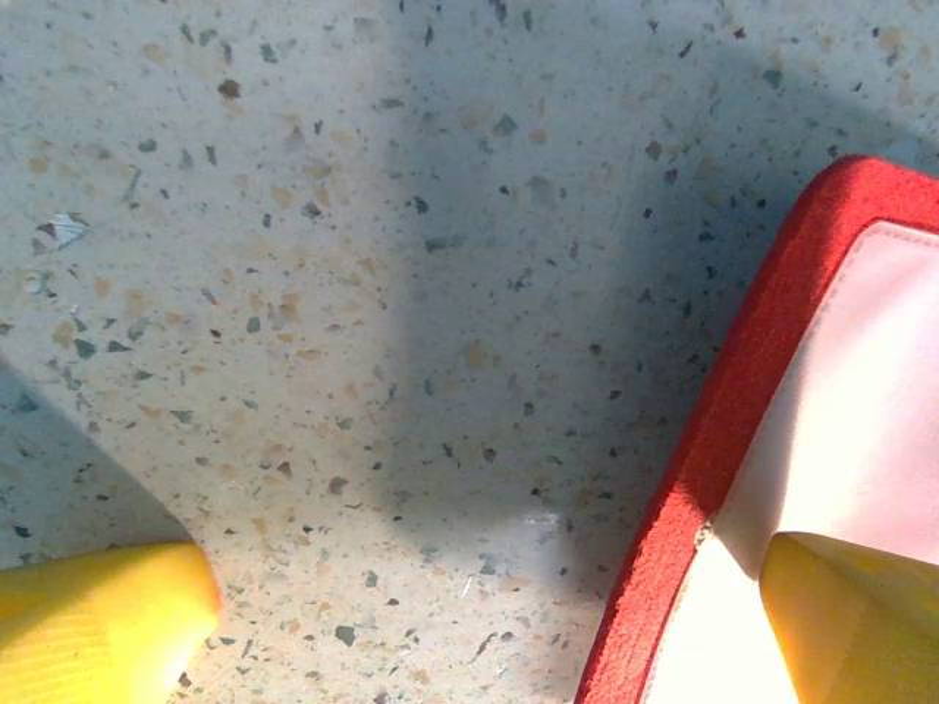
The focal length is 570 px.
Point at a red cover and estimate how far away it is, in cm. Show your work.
Location: (859, 191)
Endpoints: (594, 644), (898, 168)
Size in pixels = sqrt((898 - 594)**2 + (644 - 168)**2) = 565 px
True size ~ 8.2 cm
Distance from the camera = focal length * true size / size in pixels = 570 * 8.2 / 565 = 8.3 cm
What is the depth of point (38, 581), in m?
0.07
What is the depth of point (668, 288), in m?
0.09
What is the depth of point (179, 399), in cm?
8.2
